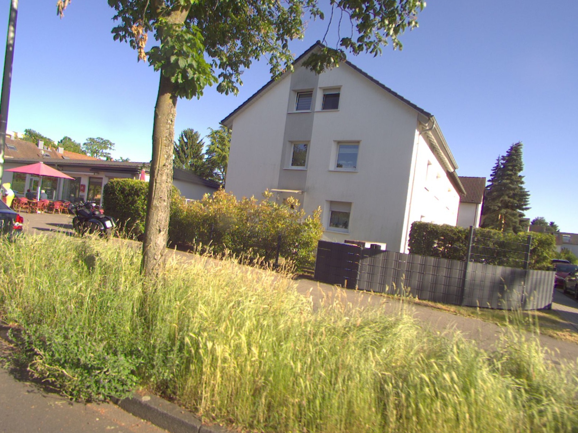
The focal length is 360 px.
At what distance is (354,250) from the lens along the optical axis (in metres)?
9.07

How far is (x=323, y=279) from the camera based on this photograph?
9.40 m

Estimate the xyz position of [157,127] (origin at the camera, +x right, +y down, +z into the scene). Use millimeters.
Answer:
(-1659, -1080, 4424)

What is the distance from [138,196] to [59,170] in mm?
16205

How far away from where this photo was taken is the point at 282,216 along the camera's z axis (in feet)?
35.2

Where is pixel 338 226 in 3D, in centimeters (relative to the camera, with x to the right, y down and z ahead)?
(239, 46, 1750)

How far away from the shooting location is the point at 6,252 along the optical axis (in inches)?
209

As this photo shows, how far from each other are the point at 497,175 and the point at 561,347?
4707cm

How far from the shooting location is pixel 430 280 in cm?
881

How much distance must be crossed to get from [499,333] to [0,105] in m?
9.69

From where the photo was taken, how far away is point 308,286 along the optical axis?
846 centimetres

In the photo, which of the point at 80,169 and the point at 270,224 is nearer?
the point at 270,224

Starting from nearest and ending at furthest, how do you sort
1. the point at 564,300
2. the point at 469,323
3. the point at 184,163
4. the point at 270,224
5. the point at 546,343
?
the point at 546,343 < the point at 469,323 < the point at 270,224 < the point at 564,300 < the point at 184,163

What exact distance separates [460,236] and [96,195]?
25710mm

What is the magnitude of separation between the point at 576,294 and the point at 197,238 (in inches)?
660

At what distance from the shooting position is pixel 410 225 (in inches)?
653

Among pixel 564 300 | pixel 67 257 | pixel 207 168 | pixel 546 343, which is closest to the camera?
pixel 67 257

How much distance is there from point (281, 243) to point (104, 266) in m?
5.74

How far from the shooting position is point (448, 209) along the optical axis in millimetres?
27965

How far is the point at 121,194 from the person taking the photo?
13096 mm

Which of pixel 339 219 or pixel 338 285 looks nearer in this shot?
pixel 338 285

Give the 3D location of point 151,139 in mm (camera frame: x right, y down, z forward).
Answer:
(-1698, -913, 4315)

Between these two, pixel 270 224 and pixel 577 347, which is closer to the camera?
pixel 577 347
